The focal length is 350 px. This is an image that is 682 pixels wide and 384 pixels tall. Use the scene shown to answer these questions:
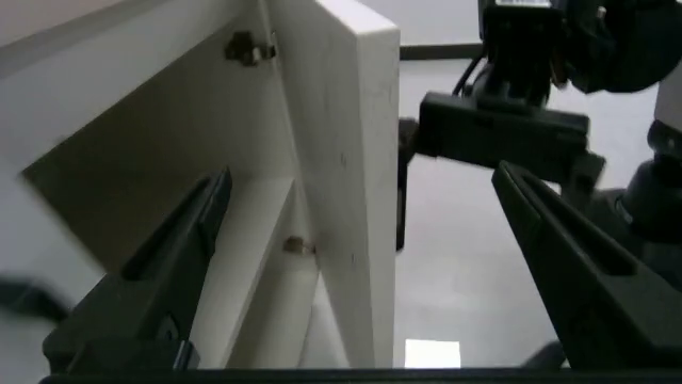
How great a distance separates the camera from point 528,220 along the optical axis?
10.7cm

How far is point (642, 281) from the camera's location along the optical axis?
0.252 feet

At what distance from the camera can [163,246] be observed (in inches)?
3.56

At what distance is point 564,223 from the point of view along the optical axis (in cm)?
9.8

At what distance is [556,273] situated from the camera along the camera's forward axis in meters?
0.093

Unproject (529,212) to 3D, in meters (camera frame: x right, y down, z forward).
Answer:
(0.058, 0.005, 0.107)

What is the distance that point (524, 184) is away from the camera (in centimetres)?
11.5

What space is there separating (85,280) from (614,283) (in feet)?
0.871

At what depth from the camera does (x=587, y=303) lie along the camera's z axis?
8.0 centimetres

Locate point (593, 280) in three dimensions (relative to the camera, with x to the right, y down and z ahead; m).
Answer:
(0.057, 0.019, 0.078)

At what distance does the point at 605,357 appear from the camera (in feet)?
0.248

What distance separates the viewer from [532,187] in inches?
4.46

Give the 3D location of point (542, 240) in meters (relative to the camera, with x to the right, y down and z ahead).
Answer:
(0.058, 0.012, 0.100)
